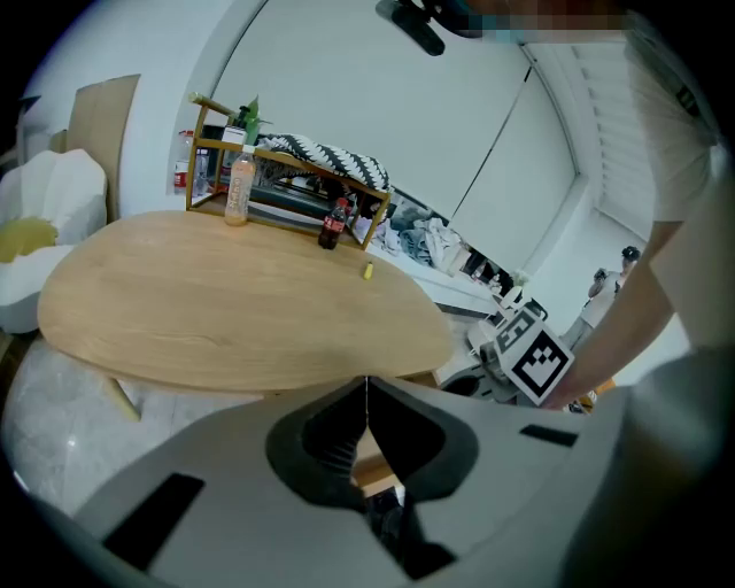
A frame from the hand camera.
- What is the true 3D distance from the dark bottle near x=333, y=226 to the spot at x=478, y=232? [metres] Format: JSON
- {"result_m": 1.509}
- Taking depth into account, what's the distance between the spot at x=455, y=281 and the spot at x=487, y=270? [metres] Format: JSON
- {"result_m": 1.070}
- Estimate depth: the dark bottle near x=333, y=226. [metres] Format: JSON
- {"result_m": 0.493}
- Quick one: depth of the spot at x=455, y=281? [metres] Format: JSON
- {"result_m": 1.445}
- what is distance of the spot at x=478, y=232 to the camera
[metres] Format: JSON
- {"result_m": 1.418}
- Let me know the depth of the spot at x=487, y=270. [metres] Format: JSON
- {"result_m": 2.074}
